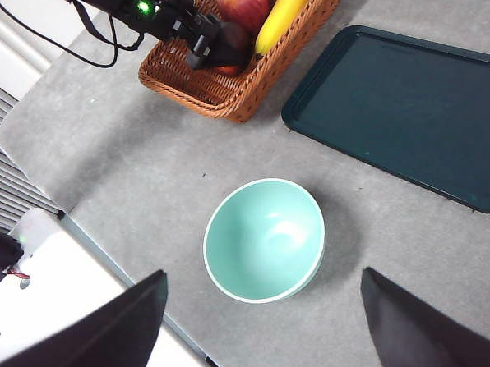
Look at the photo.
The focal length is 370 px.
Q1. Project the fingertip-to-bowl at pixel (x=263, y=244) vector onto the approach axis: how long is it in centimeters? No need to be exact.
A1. Close to 25 cm.

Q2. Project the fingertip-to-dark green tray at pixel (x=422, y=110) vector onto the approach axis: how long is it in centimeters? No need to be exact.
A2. Close to 29 cm.

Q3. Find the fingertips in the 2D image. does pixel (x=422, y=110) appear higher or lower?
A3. Pixel (x=422, y=110) is higher in the 2D image.

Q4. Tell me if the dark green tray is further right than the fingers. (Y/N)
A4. Y

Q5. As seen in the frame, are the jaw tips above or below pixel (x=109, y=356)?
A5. The jaw tips appear above pixel (x=109, y=356) in the frame.

